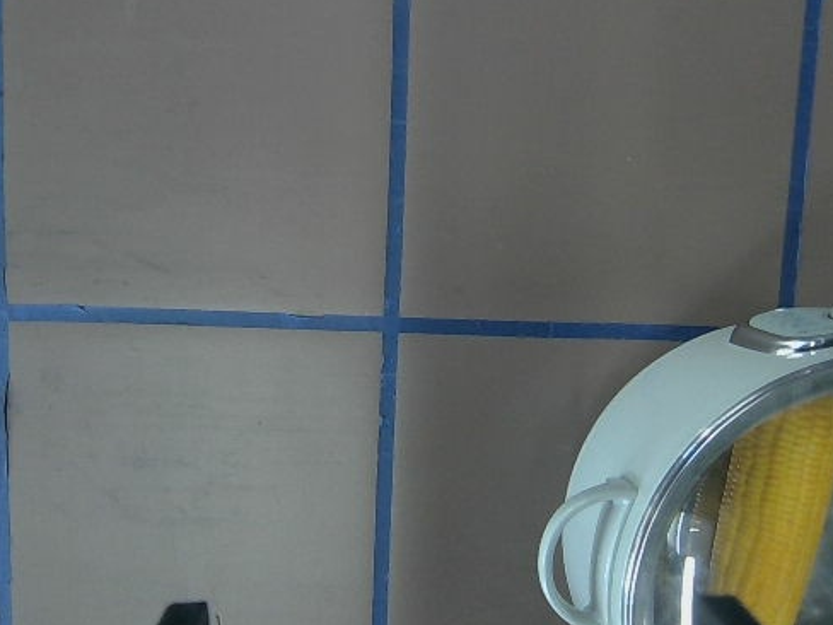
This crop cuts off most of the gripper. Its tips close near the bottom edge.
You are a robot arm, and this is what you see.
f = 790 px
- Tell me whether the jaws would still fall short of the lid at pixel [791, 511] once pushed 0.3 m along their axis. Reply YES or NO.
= NO
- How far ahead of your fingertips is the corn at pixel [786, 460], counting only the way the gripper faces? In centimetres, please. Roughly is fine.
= 23
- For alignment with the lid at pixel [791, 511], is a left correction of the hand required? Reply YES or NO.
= NO
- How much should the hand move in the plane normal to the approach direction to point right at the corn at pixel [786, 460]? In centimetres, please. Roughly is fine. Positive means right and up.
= 19, -3
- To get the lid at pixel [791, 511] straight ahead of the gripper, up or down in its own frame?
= down
